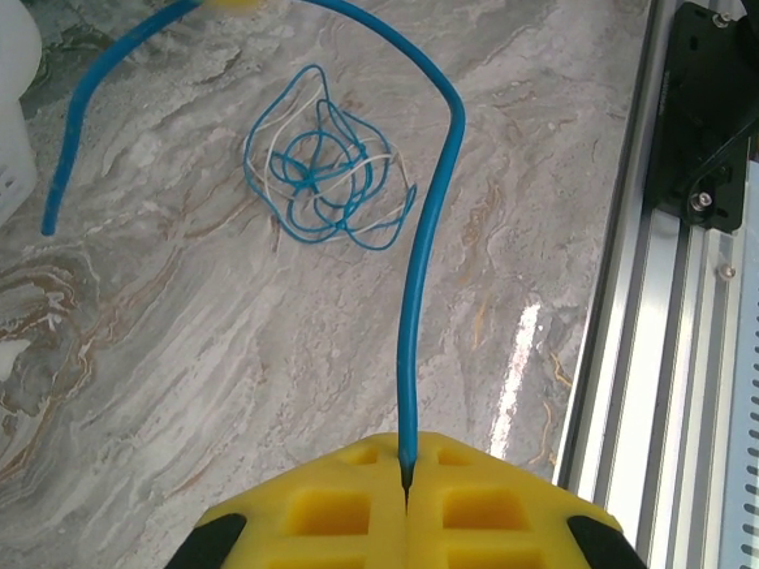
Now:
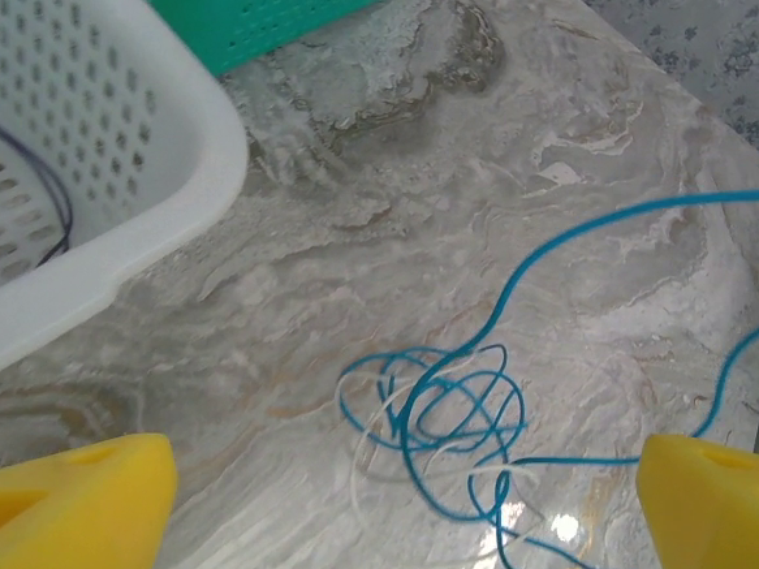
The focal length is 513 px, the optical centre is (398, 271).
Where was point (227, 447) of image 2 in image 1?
[163, 268]
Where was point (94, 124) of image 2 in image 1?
out of view
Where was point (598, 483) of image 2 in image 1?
[476, 212]
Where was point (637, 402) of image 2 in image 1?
[503, 142]
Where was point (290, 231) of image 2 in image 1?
[159, 98]
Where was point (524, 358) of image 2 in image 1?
[391, 136]
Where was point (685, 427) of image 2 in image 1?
[552, 149]
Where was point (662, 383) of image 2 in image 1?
[525, 120]
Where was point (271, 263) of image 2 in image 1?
[152, 129]
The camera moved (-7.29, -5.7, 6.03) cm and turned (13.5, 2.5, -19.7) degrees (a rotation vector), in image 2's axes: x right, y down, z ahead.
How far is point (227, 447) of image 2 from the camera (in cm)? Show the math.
Match in image 1: (163, 268)
Lens distortion: small
Corrected for the turn = (163, 268) rotated by (-13.5, -2.5, 19.7) degrees = (128, 303)
Disparity in y = 303 - 447 = -144 px
Pixels from centre = 303 - 271 = 32 px
Depth = (focal length * move down - pixels from centre * move ahead) / disparity = (513 * (-5.7) - 32 * 6.03) / (-144) = (-2924.1 - 192.96) / (-144) = -3117.06 / (-144) = 21.6 cm
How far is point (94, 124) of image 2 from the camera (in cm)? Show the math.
Match in image 1: out of view, so can't triangulate
Depth: about 19.1 cm
